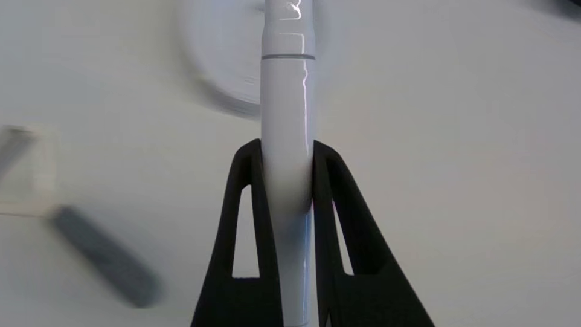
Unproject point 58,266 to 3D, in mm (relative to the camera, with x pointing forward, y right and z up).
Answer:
(243, -153, -68)

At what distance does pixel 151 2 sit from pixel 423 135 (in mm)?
224

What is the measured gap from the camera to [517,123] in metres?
0.320

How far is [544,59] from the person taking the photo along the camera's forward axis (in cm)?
33.2

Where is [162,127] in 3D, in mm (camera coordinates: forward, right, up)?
(267, -90, 25)

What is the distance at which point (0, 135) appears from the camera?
242 millimetres

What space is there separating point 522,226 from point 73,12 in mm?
368

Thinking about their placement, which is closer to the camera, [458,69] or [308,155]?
[308,155]

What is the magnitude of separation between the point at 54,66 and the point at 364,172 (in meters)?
0.232

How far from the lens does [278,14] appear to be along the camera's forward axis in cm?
11.3

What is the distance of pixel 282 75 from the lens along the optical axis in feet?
0.369

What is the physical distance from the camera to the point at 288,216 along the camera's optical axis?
4.49 inches

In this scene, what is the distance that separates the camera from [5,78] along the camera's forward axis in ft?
0.821

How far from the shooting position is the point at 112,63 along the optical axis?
0.265 metres

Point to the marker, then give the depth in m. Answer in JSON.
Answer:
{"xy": [287, 101], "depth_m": 0.113}

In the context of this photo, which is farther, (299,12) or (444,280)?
(444,280)

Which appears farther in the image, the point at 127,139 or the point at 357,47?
the point at 357,47

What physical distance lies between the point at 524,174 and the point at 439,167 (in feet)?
0.231
